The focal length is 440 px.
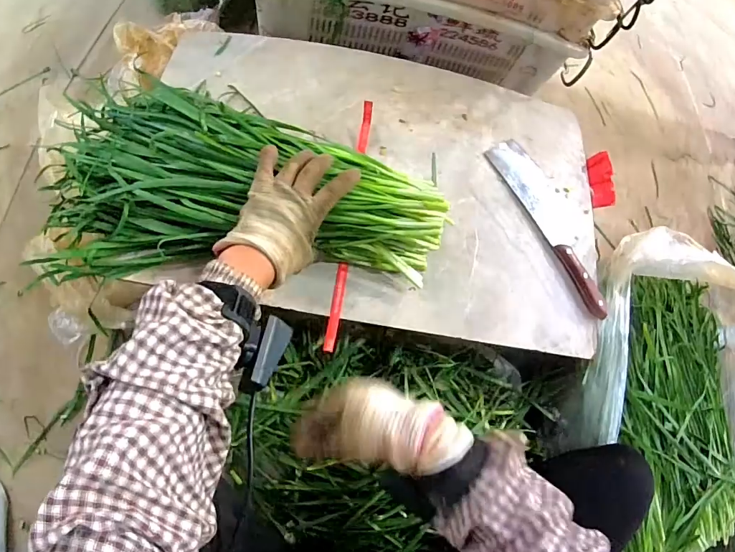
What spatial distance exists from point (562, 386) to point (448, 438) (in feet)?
1.239

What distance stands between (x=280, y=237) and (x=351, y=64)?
371 mm

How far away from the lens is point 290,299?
1.646ft

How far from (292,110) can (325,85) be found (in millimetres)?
70

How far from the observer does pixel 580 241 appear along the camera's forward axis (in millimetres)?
610

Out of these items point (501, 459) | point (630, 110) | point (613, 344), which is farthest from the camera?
point (630, 110)

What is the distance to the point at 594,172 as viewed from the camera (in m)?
0.649

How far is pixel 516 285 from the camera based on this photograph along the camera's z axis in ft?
1.834

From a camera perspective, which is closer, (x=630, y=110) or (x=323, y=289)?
(x=323, y=289)

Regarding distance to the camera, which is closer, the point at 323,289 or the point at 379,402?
the point at 379,402

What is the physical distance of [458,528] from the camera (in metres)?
0.323

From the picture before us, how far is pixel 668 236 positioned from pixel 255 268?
2.047 ft

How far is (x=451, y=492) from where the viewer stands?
13.64 inches

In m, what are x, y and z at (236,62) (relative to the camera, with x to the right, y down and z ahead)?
(-0.188, -0.326, 0.589)

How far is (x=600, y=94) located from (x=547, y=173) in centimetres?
88.7

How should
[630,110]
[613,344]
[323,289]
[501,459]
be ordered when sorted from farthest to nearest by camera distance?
[630,110] → [613,344] → [323,289] → [501,459]

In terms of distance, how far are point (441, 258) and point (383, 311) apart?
10.4 centimetres

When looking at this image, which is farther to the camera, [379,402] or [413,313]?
[413,313]

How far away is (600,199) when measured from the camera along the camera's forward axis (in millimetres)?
641

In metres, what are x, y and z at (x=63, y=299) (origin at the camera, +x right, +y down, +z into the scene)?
(-0.480, 0.032, 0.578)

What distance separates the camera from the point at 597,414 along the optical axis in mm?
554

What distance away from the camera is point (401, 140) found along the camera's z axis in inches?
23.25

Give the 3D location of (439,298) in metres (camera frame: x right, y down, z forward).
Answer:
(0.089, 0.027, 0.538)
